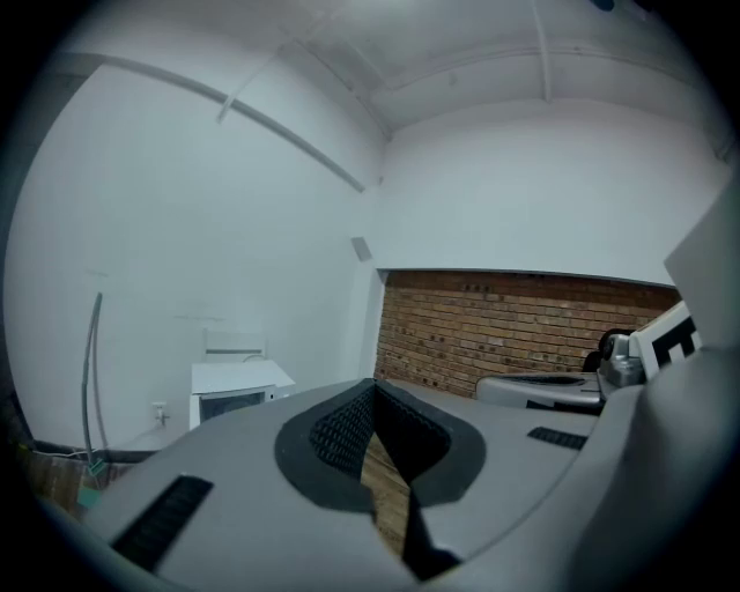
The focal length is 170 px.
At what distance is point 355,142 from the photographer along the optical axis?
126.2cm

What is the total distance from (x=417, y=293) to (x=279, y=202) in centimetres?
117.9

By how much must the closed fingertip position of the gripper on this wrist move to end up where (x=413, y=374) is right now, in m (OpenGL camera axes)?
(0.320, -0.581, -1.191)

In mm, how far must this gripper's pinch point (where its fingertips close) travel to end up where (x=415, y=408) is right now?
40

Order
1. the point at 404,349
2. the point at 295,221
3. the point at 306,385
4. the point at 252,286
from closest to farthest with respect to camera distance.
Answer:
the point at 252,286
the point at 295,221
the point at 306,385
the point at 404,349

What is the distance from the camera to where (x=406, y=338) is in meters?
1.389

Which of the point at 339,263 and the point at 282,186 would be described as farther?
the point at 339,263

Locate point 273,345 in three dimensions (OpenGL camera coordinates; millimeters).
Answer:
(-605, -311, -967)

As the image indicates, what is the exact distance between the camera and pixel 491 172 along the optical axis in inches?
38.22

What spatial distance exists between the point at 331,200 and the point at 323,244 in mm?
356

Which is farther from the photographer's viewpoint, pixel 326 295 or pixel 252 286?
pixel 326 295

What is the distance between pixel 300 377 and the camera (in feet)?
3.674

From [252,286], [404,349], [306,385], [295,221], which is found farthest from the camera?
[404,349]

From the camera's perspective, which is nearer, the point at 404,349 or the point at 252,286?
the point at 252,286

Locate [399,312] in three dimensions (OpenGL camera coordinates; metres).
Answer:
(0.232, -0.155, -1.464)

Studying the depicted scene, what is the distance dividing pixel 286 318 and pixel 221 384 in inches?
21.62

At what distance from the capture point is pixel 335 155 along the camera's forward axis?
3.697 feet

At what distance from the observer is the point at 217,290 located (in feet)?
2.335

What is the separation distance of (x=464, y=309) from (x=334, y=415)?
4.153ft

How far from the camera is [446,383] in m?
1.130

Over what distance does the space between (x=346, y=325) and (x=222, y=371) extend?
964mm

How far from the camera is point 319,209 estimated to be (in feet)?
3.756

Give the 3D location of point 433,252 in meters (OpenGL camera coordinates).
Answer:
(0.437, 0.302, -1.198)

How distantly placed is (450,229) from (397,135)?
1.413 metres

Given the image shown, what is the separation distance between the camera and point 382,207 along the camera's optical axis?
151.6 centimetres

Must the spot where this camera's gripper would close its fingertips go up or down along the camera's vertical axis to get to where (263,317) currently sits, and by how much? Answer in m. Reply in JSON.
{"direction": "down", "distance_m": 0.079}

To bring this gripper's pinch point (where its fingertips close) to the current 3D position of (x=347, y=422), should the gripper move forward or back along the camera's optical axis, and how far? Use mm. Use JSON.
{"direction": "back", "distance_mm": 35}
